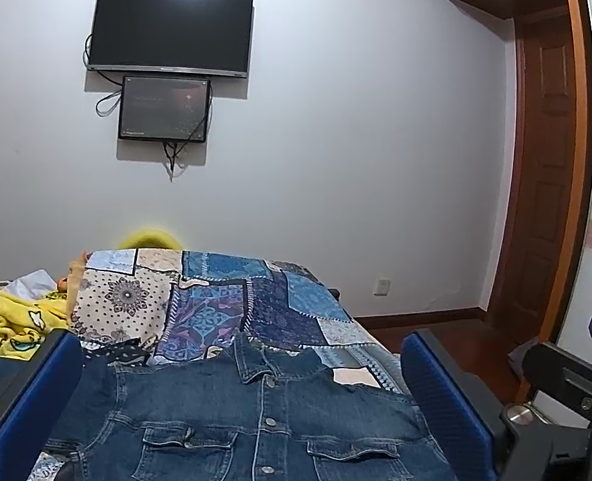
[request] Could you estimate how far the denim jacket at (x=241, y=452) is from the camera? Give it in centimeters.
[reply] approx. 45.1 centimetres
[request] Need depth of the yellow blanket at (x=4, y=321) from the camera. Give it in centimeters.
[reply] approx. 56.3 centimetres
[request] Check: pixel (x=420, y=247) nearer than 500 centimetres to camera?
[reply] yes
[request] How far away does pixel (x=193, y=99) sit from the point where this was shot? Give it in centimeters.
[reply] approx. 157.5 centimetres
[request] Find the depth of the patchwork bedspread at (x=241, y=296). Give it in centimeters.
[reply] approx. 95.1 centimetres
